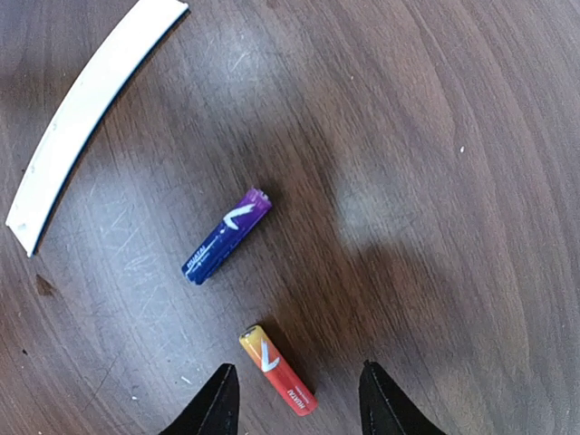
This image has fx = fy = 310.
Prompt: Determine if the end effector, advanced 38 mm along its pointing direction, would still be short of the cover strip located at 82,118. Answer yes or no.
Response: Yes.

Prompt: how far is the red-orange battery located at 278,370 away from the gripper tips
Give it in mm.
Response: About 22 mm.

Prompt: You're looking through the wrist camera. How would you move to aim straight at the blue-purple battery located at 227,236? Give it in mm.
Response: Left: 26 mm and up: 37 mm.

Prompt: how far in front of the tool tip is the blue-purple battery located at 227,236, along the approach
Give it in mm.
Response: About 33 mm.

Prompt: How much higher or lower than the tool line is the cover strip located at 82,118, as seen by the wrist camera? Give it in mm.
Response: Up: 82 mm.

Prompt: By how much, and which way, is the cover strip located at 82,118 off to the side of the gripper? Give it in mm.
Response: Left: 104 mm.

